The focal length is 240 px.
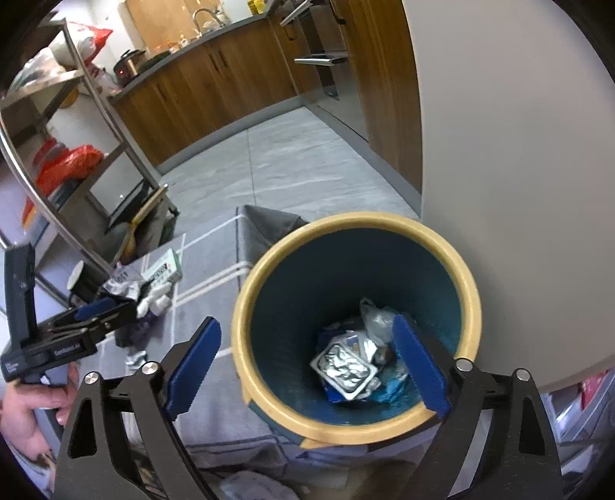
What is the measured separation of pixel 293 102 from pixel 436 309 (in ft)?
5.422

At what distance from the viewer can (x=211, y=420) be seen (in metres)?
0.207

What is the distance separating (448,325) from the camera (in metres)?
0.220

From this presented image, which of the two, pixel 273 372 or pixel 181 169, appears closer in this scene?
pixel 273 372

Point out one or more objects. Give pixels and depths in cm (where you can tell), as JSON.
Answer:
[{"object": "foil tray", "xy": [343, 371], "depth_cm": 34.8}, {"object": "clear plastic bag", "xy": [379, 319]}, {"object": "white wall", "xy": [518, 153]}, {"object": "metal shelf rack", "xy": [77, 127]}]

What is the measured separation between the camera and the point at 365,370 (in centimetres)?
34.0

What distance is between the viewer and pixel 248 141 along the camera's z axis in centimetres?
130.7

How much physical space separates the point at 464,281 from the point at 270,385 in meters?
0.220

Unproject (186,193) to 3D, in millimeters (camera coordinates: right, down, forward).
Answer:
(-662, -331, 1130)

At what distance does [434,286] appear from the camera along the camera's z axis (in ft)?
0.822

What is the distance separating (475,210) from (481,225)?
0.051 ft

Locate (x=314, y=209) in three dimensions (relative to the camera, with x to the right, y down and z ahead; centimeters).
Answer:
(1.9, -14.2, 73.0)

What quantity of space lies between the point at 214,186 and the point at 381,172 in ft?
2.554

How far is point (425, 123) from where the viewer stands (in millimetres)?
207

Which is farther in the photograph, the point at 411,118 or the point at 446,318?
the point at 411,118

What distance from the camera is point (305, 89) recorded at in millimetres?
1131

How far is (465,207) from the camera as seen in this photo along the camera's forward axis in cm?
20.5

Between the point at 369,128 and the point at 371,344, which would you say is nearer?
the point at 371,344
